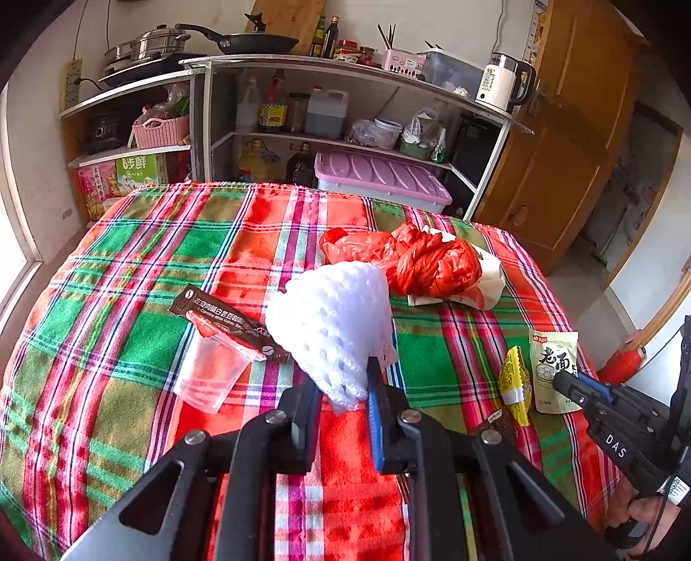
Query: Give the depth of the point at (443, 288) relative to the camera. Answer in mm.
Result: around 171 mm
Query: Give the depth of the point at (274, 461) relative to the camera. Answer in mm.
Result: around 62 mm
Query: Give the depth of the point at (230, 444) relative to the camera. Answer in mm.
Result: around 66 mm
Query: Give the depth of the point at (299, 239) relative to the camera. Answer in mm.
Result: around 233 mm
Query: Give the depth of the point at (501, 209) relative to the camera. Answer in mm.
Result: around 1014 mm
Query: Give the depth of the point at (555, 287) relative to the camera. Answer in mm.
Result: around 1289 mm
